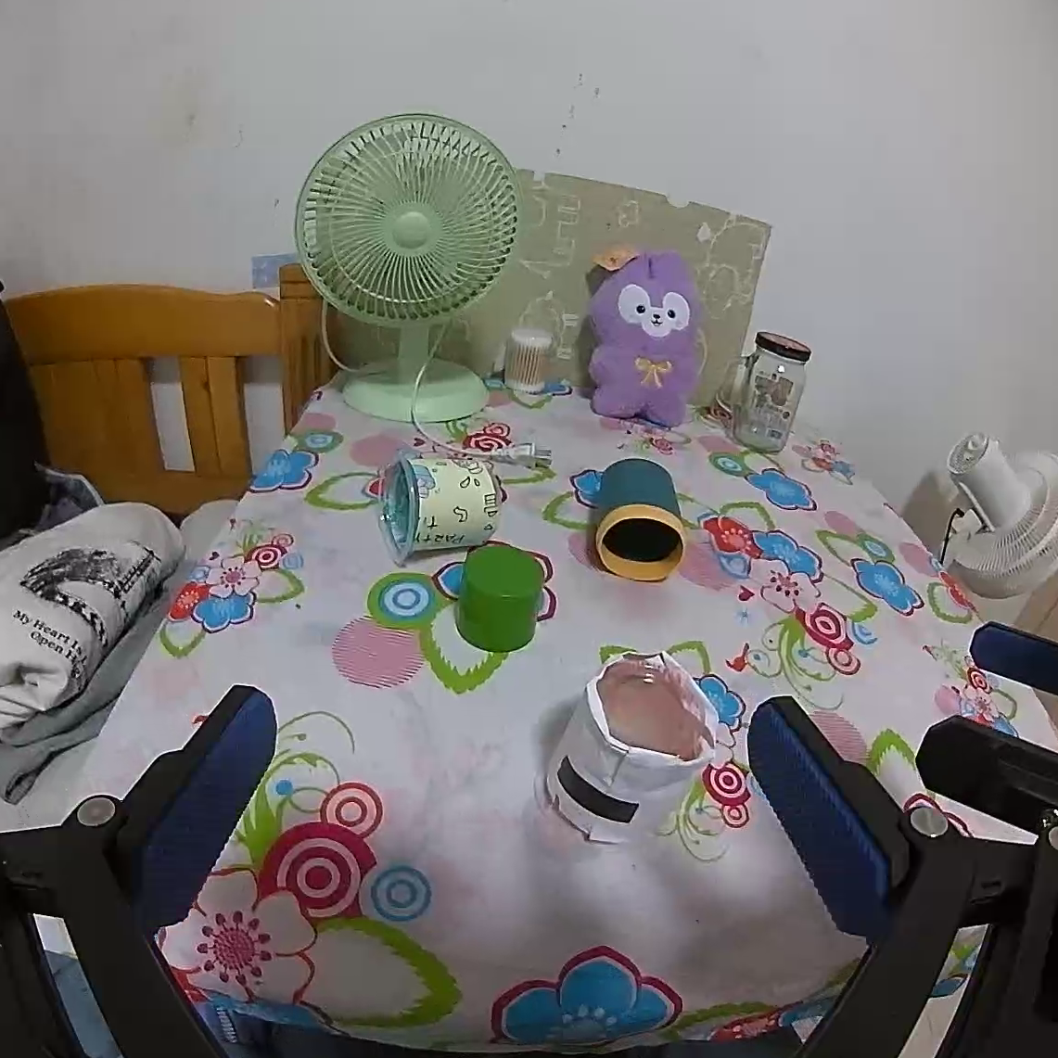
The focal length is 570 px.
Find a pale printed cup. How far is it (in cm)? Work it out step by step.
Location: (442, 507)
Edges: (441, 456), (443, 552)
Apparent size = √((443 − 441)² + (552 − 456)²) = 96 px
Actual size ≈ 6.8 cm
Distance = focal length × actual size / apparent size = 570 × 6.8 / 96 = 40.4 cm
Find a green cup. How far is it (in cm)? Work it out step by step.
Location: (497, 598)
Edges: (484, 650), (514, 547)
Apparent size = √((514 − 484)² + (650 − 547)²) = 107 px
Actual size ≈ 6.7 cm
Distance = focal length × actual size / apparent size = 570 × 6.7 / 107 = 35.7 cm
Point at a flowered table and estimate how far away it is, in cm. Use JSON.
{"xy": [465, 929], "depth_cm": 20.4}
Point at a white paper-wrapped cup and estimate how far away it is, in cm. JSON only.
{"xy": [628, 754], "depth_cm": 21.2}
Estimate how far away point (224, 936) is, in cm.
17.7
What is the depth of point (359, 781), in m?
0.262
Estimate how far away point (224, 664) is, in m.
0.308
